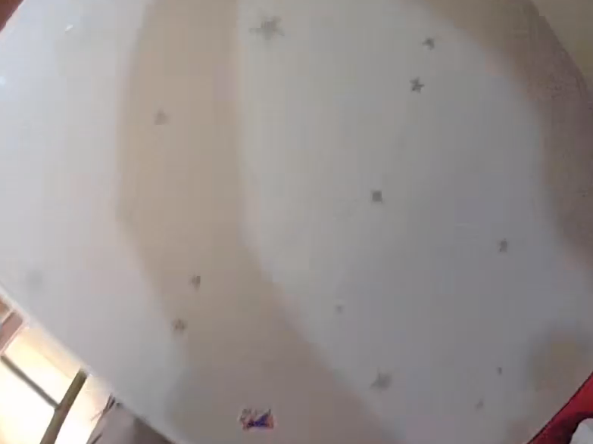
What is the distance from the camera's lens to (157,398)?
402 millimetres

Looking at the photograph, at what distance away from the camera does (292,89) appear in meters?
0.375

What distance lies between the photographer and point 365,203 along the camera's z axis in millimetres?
404

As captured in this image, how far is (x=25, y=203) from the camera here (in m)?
0.349

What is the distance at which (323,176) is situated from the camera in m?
0.391

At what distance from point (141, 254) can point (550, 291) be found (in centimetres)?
42.9

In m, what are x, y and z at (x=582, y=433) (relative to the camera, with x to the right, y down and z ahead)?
(0.380, 0.250, 0.468)

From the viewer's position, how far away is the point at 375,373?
0.439 metres

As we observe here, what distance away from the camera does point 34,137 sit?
344 millimetres

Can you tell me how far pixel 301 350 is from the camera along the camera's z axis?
0.421 metres

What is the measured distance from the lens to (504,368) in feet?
1.556

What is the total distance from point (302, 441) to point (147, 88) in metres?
0.365

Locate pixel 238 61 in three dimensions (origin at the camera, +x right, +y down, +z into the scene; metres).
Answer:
(-0.043, -0.131, 0.363)

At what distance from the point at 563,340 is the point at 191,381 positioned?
428 mm

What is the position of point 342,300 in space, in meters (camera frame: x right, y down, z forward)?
(0.042, 0.070, 0.419)

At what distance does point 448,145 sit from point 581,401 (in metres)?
0.396
